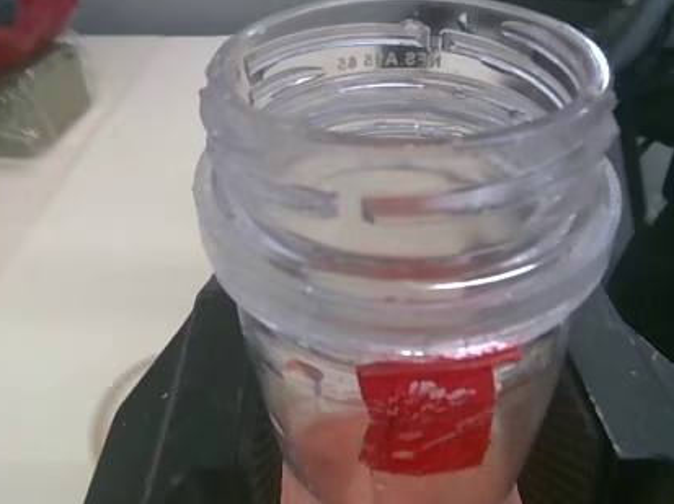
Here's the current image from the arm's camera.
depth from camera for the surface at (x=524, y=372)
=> Approx. 6.0 cm
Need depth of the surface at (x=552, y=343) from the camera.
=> Approx. 6.2 cm
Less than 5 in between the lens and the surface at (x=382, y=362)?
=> Yep
